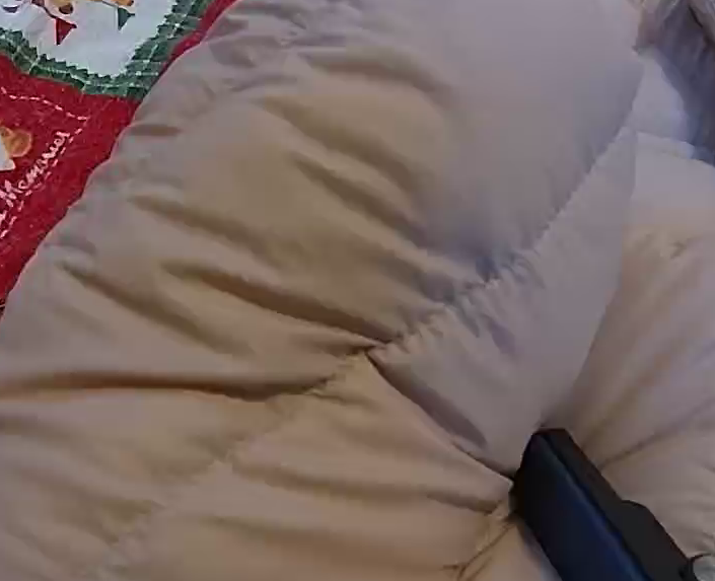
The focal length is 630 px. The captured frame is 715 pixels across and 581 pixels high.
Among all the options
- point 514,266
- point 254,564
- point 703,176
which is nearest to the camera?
point 254,564

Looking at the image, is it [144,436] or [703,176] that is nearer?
[144,436]

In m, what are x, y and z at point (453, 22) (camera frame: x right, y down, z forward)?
(0.016, -0.040, 0.089)

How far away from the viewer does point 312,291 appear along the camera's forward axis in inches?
3.09

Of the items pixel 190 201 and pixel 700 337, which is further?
pixel 700 337

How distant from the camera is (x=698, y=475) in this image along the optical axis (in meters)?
0.099

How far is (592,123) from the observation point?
9.9 centimetres

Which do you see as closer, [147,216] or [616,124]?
[147,216]

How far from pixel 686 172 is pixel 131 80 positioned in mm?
164

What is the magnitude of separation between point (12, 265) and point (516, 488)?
0.117 metres

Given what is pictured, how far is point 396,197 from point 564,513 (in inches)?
2.19

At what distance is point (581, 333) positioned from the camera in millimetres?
100

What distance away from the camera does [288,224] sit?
78mm

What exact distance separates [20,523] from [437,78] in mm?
81

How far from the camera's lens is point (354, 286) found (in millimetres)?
80

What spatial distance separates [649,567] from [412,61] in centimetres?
7.9

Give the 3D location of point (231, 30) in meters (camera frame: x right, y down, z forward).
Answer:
(-0.019, -0.042, 0.092)

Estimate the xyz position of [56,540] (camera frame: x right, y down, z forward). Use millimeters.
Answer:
(-34, 30, 63)

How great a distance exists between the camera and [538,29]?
9.5 cm

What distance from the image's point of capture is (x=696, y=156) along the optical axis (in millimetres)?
161

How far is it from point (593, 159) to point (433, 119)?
0.034 meters

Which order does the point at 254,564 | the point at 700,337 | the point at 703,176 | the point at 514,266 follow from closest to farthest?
the point at 254,564 → the point at 514,266 → the point at 700,337 → the point at 703,176

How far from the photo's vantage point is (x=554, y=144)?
9.4 cm
